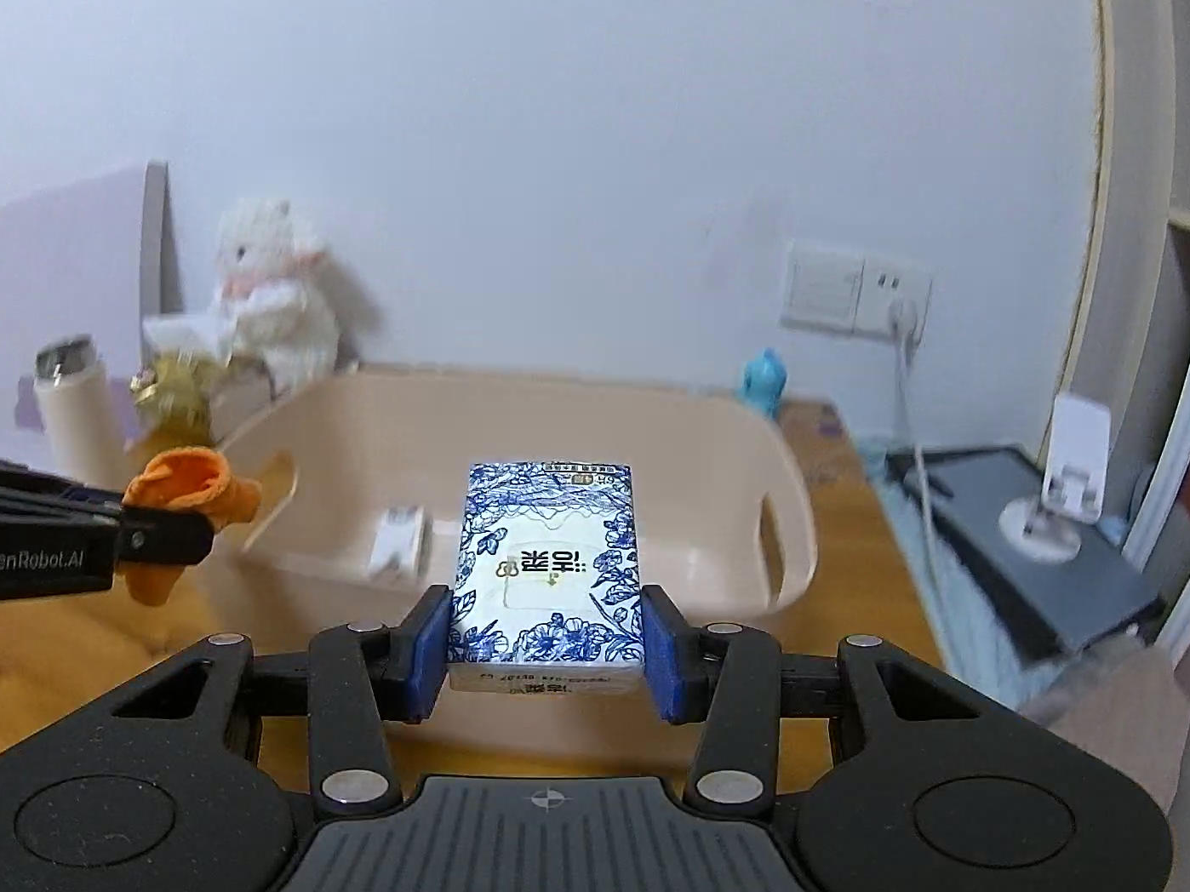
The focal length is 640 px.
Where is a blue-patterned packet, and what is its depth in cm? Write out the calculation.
Position in the image: (548, 577)
Endpoints: (455, 578), (638, 578)
Apparent span = 638 - 455 = 183 px
Actual span ~ 4.1 cm
Distance from the camera = focal length * actual span / apparent span = 640 * 4.1 / 183 = 14.3 cm
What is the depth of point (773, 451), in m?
0.34
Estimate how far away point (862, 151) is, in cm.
55.5
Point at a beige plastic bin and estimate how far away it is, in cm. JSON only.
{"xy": [723, 508], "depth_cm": 39.9}
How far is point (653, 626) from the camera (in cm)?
12.0
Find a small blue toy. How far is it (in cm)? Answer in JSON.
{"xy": [765, 377], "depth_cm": 61.3}
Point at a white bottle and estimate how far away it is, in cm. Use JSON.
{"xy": [80, 420], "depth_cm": 39.4}
